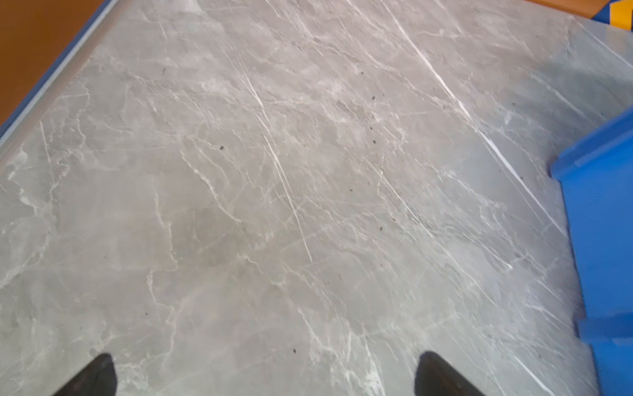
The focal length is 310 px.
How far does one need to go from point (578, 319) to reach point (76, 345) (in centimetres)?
38.2

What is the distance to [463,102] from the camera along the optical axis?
35.5 cm

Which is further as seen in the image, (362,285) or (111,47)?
(111,47)

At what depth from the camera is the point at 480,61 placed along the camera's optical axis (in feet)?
1.269

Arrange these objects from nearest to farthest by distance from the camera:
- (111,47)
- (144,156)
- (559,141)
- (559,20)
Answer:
(144,156), (111,47), (559,141), (559,20)

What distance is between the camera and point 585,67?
1.360ft

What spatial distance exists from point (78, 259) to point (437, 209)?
0.991 ft

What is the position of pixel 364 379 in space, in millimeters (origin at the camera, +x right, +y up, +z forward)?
(32, -120, 228)

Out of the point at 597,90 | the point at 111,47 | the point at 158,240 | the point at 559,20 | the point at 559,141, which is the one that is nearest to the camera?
the point at 158,240

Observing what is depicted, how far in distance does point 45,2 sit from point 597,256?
56.8 centimetres

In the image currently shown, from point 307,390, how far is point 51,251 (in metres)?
0.216

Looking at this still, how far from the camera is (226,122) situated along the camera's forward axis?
288 millimetres

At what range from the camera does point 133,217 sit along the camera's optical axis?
0.771 feet

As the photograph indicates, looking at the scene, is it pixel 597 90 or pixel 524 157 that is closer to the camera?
pixel 524 157

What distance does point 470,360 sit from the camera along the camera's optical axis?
0.817 feet

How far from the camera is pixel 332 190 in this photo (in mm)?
282

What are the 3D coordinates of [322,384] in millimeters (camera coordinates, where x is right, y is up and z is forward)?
(2, -122, 221)

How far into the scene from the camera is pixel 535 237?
0.303m

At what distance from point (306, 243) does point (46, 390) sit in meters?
0.203

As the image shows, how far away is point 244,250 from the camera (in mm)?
245

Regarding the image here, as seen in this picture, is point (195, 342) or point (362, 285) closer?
point (195, 342)

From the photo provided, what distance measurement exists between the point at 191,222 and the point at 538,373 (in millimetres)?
285

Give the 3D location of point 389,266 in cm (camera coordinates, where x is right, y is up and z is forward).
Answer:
(5.7, -5.3, 26.5)
